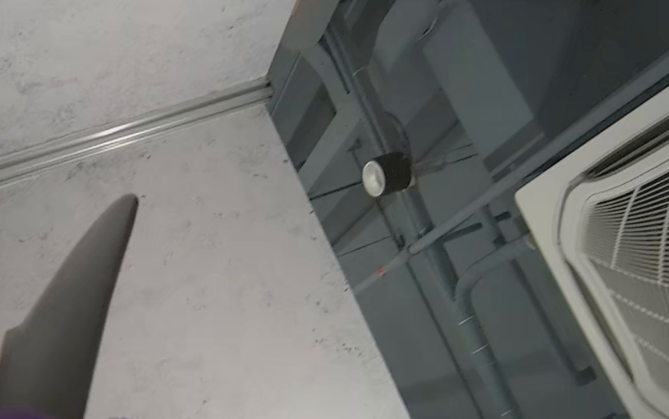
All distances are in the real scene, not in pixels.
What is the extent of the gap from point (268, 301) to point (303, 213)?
0.499 ft

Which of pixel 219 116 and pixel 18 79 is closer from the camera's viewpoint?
pixel 18 79

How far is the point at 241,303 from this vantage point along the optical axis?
0.834m

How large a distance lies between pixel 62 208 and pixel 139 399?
294 millimetres

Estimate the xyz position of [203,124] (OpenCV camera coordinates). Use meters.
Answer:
(-0.217, -0.130, 0.900)

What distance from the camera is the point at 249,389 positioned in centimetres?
79.6

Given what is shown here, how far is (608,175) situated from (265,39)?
1.095 m

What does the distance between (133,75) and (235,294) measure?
1.105 feet

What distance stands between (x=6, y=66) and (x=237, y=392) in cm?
52.1

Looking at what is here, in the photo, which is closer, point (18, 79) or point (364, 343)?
point (18, 79)

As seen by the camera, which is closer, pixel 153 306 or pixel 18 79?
pixel 18 79

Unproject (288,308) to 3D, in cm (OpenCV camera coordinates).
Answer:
(-7.4, 14.5, 86.2)

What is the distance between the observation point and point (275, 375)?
2.687 feet

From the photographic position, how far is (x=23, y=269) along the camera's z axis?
715mm

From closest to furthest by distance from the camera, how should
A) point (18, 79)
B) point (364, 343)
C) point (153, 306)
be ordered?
point (18, 79), point (153, 306), point (364, 343)

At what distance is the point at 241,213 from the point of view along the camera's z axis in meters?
0.880

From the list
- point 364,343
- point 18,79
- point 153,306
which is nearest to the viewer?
point 18,79

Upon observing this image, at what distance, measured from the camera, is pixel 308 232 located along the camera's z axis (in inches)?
36.04

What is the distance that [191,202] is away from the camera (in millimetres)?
852

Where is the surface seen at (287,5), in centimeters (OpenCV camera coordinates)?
(-7.3, -26.2, 81.2)

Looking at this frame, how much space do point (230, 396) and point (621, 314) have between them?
1.191 metres

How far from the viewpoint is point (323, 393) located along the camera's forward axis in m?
0.839

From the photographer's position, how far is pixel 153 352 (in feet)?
2.479
